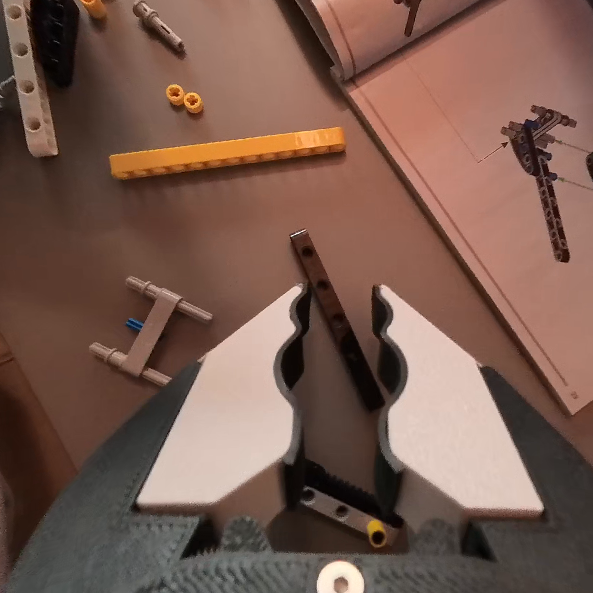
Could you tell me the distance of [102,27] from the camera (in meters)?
0.194

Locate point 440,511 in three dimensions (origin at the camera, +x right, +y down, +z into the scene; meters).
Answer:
(0.025, 0.037, 0.061)

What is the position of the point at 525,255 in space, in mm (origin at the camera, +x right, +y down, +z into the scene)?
(110, -19, 170)

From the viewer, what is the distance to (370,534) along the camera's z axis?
0.491ft

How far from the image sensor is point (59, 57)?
18.4 centimetres

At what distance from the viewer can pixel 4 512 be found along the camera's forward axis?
17.4 centimetres

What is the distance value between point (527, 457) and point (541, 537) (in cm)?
1.5

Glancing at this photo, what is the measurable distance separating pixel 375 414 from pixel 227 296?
0.086 m

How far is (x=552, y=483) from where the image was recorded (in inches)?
2.33

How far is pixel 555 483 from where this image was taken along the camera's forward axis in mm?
59

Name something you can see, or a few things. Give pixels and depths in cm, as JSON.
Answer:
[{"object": "white beam", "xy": [28, 71], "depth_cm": 18.4}, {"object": "black panel", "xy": [53, 32], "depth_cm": 18.8}, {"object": "yellow pin", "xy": [377, 529], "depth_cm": 15.0}, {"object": "open instruction booklet", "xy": [529, 161], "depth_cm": 17.5}, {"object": "grey pin", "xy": [157, 25], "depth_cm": 18.7}, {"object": "long black beam", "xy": [333, 317], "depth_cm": 17.2}]

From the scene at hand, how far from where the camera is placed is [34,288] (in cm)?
18.3

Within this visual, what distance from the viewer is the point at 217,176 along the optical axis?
0.606ft
